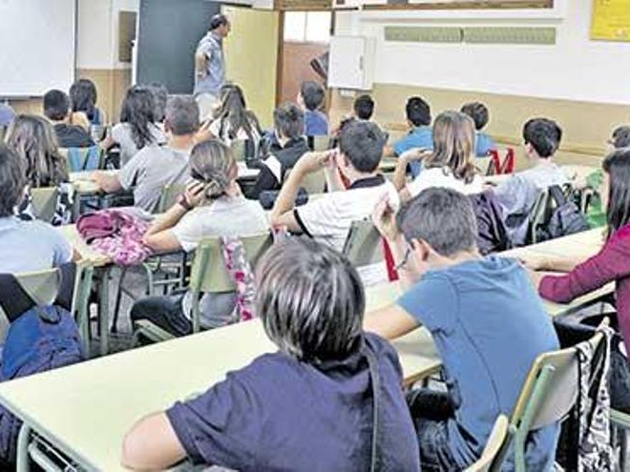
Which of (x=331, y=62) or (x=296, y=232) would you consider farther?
(x=331, y=62)

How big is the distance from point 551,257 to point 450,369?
4.97ft

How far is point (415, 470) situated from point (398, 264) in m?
1.02

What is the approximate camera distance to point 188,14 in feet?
32.6

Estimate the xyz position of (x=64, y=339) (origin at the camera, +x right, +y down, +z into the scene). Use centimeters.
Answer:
(-67, 28, 232)

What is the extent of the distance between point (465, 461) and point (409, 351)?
342 mm

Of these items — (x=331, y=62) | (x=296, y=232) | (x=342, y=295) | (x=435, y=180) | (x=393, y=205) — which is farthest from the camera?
(x=331, y=62)

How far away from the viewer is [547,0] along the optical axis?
7526 millimetres

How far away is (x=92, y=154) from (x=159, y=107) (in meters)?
0.66

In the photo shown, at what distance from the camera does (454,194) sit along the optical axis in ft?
7.50

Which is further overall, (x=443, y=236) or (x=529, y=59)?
(x=529, y=59)

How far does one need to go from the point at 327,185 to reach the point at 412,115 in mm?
2816

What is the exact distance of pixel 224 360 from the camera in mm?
2185

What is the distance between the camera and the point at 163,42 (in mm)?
9731

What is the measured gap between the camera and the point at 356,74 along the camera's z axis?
9.06m

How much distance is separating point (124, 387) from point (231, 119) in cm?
458

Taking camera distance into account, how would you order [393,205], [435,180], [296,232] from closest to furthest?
[393,205], [296,232], [435,180]

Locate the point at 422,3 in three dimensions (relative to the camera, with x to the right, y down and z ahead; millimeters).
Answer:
(1040, -2258, 8507)

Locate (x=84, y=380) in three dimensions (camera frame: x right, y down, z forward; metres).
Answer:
(-0.53, 0.33, 1.99)

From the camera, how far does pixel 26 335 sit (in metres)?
2.28

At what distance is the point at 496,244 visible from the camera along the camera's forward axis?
13.0ft

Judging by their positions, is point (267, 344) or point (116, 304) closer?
point (267, 344)

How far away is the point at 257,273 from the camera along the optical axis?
5.47ft
